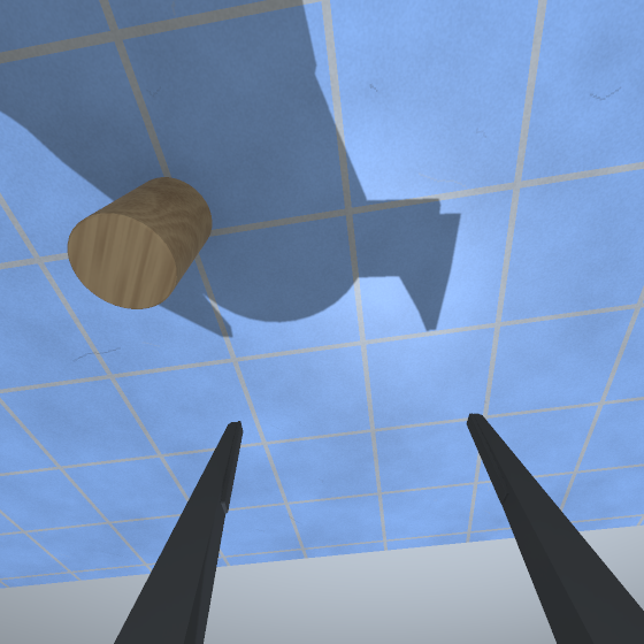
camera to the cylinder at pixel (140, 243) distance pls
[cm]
7.8
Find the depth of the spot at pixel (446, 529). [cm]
21.4
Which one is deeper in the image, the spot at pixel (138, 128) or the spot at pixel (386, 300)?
spot at pixel (386, 300)
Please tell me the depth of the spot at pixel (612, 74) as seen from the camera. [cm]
9.3
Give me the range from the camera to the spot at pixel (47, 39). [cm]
8.7
